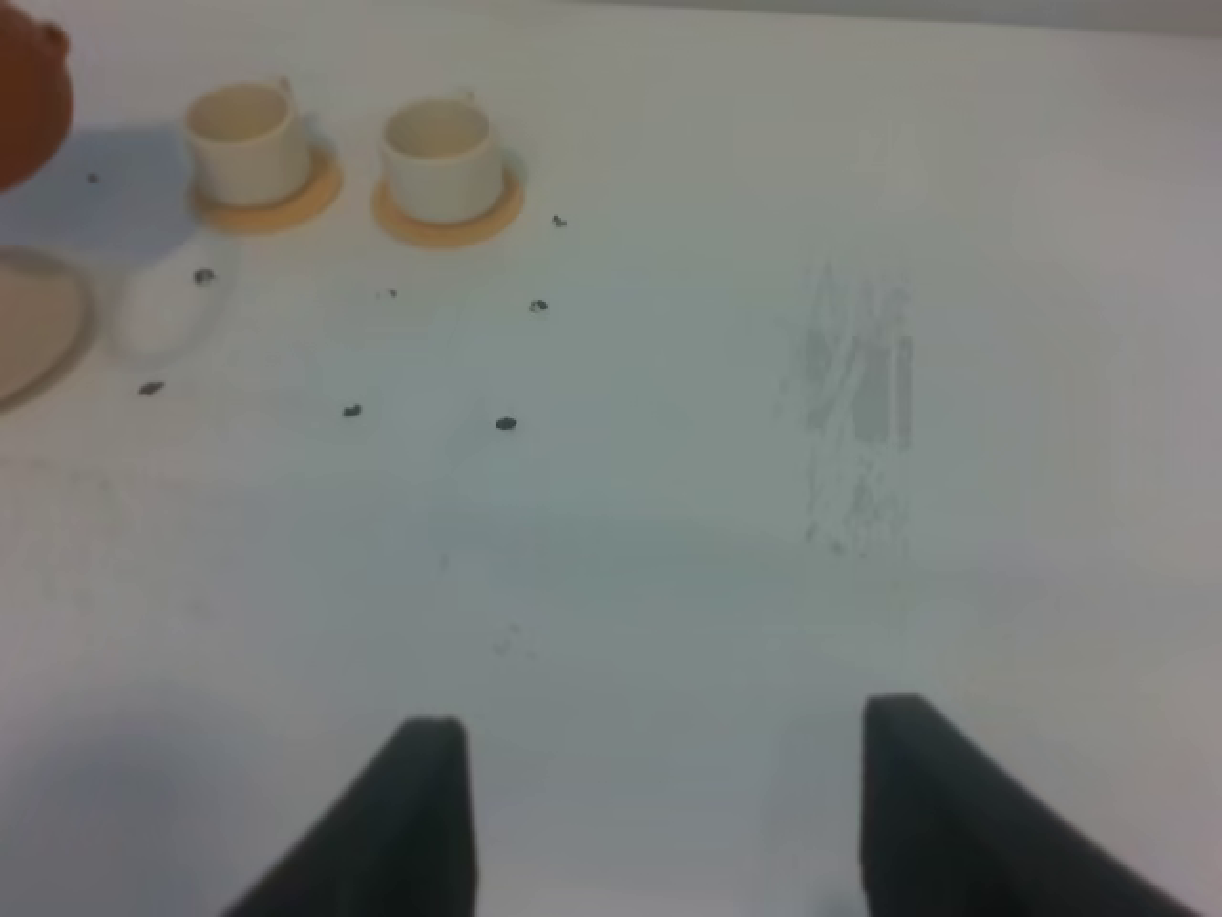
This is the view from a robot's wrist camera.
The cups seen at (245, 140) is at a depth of 22.2 inches.
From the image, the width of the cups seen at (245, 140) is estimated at 2.1 inches.
